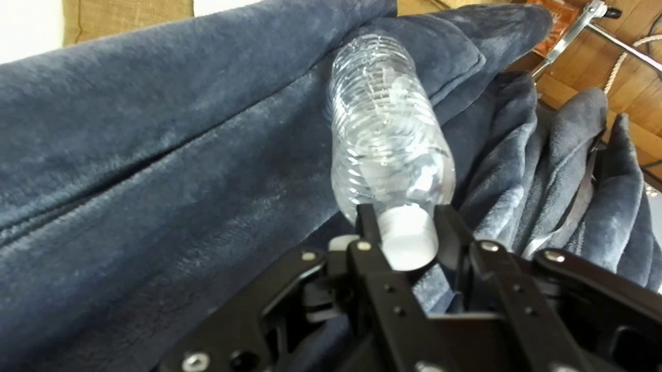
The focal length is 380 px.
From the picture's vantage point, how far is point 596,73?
3.601 feet

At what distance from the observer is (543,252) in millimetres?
122

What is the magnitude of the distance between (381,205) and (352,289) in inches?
2.34

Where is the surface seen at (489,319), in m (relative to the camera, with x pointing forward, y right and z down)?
(0.095, 0.039, 0.033)

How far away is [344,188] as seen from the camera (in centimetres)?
18.4

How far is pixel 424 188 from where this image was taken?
17.0 centimetres

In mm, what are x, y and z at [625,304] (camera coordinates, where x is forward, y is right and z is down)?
(98, 75, 30)

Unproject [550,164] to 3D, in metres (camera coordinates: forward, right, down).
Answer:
(0.386, 0.220, -0.023)

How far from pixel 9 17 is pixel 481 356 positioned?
1.271 meters

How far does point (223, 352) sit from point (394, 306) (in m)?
0.040

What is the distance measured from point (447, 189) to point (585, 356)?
10.7cm

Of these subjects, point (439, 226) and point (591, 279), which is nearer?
point (591, 279)

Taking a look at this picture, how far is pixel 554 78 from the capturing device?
1.164 m

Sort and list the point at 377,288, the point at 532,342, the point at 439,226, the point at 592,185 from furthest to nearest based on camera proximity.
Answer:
1. the point at 592,185
2. the point at 439,226
3. the point at 377,288
4. the point at 532,342

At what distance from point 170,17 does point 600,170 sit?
97.4 centimetres

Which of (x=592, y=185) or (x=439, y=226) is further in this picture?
(x=592, y=185)

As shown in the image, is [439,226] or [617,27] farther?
[617,27]

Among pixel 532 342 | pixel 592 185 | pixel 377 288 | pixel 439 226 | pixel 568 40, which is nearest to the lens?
pixel 532 342

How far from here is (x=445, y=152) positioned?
177 millimetres

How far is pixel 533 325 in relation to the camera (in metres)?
0.083

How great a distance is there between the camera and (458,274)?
13.6cm

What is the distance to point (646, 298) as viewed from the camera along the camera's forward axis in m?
0.100

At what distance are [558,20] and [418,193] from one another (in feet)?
3.870
